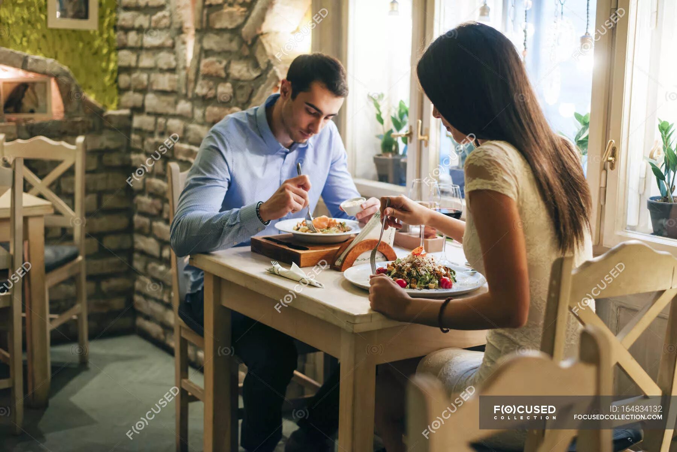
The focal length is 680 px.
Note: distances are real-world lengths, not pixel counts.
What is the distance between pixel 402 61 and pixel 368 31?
0.77 ft

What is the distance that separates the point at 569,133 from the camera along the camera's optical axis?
7.03 ft

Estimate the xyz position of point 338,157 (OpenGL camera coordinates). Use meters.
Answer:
(0.00, 0.26, -2.55)

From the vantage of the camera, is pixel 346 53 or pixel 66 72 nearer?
pixel 346 53

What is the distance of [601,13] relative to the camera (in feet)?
6.30

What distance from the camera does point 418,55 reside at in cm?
256

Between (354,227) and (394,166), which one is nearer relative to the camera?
(354,227)

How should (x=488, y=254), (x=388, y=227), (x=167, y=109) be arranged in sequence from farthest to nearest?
(x=167, y=109), (x=388, y=227), (x=488, y=254)

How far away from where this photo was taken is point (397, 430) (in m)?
1.66

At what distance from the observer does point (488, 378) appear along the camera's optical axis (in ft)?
2.56

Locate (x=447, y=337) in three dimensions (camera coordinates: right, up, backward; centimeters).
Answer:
(26, -27, -164)

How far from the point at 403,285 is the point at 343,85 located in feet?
2.89

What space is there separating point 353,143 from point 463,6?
787mm

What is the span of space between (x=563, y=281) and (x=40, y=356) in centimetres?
244

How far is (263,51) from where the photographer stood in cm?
285

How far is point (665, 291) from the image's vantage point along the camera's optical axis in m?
1.29

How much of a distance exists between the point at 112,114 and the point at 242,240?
6.91ft

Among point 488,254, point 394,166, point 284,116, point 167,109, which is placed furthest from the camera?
point 167,109

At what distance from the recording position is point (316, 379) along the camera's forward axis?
9.56 ft

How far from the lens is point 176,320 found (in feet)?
7.89

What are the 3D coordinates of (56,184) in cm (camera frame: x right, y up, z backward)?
(-148, 22, -357)

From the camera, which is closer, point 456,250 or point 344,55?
point 456,250

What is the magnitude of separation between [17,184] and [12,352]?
677 mm
